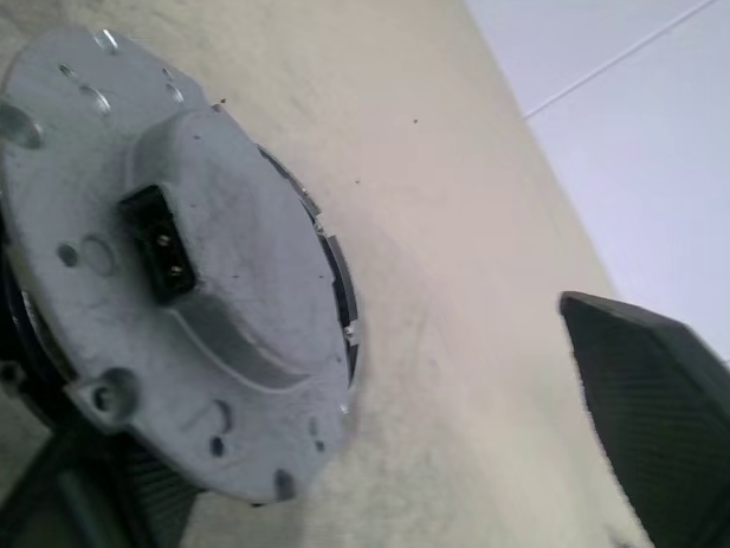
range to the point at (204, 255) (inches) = 2.6
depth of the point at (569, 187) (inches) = 25.4
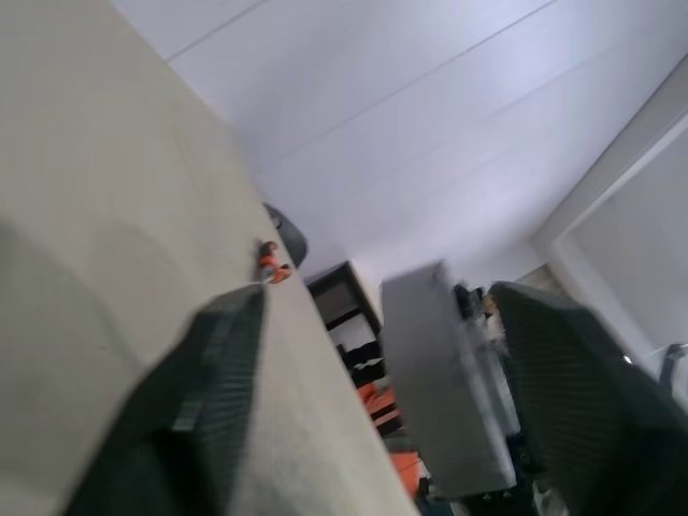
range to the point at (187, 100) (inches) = 26.3
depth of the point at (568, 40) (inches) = 39.7
